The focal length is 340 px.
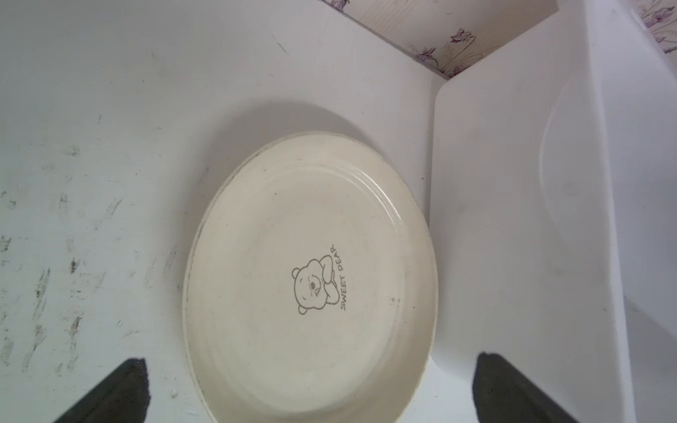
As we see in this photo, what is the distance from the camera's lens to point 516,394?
0.274 feet

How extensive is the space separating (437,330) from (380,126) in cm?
16.9

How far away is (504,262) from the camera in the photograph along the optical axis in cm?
24.4

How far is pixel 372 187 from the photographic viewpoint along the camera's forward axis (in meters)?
0.274

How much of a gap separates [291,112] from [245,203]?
0.255 ft

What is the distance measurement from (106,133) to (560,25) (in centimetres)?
30.6

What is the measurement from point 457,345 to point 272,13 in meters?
0.278

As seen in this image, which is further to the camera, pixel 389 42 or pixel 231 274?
pixel 389 42

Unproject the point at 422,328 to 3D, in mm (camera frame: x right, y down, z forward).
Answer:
(66, 87, 284)

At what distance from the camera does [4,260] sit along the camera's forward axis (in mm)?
151

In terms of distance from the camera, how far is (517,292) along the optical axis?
0.760 feet

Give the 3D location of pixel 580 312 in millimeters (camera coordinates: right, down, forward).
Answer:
(128, 49, 195)

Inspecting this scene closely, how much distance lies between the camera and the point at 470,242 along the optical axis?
27.5cm

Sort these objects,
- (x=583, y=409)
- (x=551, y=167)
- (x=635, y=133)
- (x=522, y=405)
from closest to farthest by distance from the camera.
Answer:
(x=522, y=405)
(x=583, y=409)
(x=551, y=167)
(x=635, y=133)

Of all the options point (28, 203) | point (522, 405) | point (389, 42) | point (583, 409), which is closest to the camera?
point (522, 405)

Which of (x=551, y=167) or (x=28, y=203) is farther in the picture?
(x=551, y=167)

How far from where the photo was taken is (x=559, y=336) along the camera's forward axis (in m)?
0.204

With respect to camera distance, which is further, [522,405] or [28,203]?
[28,203]

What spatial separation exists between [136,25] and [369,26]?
0.743 feet

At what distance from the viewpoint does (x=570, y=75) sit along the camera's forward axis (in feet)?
0.721

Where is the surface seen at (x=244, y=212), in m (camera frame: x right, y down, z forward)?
(-0.064, 0.000, 0.222)

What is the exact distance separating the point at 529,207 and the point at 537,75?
0.092 meters

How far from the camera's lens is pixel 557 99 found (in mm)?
224
